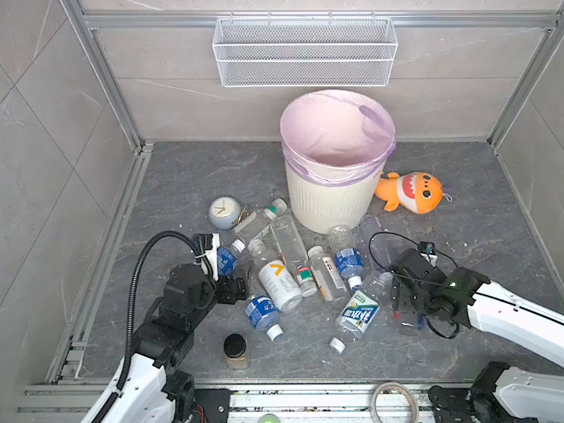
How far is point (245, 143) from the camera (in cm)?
122.8
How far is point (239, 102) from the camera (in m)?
1.15
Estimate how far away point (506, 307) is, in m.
0.54
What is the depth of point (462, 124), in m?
1.22
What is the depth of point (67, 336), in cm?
89.4
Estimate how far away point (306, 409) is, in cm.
76.5
